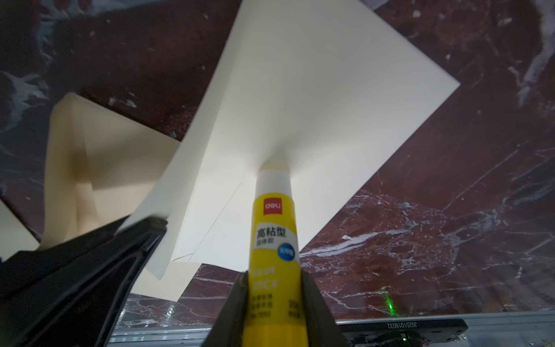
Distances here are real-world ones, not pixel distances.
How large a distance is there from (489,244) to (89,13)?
34.0 centimetres

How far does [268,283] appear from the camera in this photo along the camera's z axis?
0.08m

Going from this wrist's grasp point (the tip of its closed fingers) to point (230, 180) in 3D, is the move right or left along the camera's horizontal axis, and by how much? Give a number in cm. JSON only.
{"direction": "left", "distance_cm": 3.1}

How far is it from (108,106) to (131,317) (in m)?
0.32

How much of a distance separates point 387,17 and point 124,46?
124 mm

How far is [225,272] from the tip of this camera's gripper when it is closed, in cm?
14.2

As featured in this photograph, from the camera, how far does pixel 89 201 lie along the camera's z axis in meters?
0.15

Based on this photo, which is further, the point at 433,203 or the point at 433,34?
the point at 433,203

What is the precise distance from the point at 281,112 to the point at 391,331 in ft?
1.24

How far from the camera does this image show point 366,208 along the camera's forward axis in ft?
0.52

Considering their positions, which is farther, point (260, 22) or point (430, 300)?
point (430, 300)

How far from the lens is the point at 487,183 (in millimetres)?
146

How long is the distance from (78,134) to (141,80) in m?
0.05

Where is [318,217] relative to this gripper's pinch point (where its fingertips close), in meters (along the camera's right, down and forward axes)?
(0.037, -0.014, 0.068)

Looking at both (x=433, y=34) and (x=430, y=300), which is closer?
(x=433, y=34)

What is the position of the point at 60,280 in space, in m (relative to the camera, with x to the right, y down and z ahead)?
(-0.075, 0.036, 0.069)

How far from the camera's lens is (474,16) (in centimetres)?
8.8

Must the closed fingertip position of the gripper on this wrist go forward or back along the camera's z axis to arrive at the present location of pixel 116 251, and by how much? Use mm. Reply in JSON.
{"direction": "back", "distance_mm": 17}

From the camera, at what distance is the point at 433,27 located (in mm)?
90

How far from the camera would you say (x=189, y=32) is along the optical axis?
3.55 inches

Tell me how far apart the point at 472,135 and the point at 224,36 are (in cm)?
15.7

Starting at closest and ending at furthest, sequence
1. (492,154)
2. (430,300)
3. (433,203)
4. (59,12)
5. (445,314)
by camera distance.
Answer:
1. (59,12)
2. (492,154)
3. (433,203)
4. (430,300)
5. (445,314)

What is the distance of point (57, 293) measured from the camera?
6.7cm

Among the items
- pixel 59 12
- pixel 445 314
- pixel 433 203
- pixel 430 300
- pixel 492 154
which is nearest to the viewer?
pixel 59 12

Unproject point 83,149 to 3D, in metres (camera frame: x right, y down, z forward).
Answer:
(-0.118, -0.012, 0.121)

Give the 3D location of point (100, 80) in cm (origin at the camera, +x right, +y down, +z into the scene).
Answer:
(-9.0, -4.4, 10.1)

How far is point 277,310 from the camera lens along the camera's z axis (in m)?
0.07
